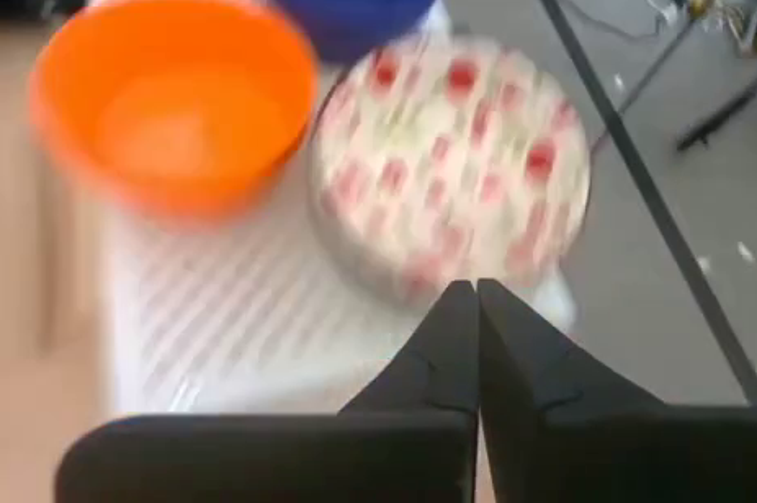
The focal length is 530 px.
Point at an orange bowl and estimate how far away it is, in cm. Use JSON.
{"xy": [172, 84], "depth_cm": 28.8}
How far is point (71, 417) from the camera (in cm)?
34.6
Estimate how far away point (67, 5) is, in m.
0.485
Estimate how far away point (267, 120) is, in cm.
28.0
